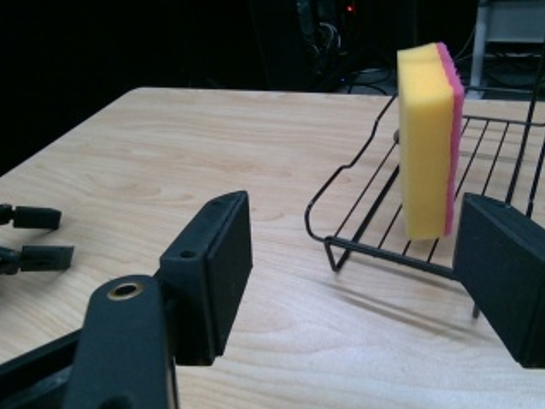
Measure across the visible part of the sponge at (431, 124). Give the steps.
True size ≈ 12.4 cm
Endpoints: (429, 45), (434, 237)
Apparent size = sqrt((434 - 429)^2 + (237 - 45)^2) = 192 px
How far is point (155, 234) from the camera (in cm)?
37.6
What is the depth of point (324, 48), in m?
1.821
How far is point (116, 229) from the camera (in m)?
0.395
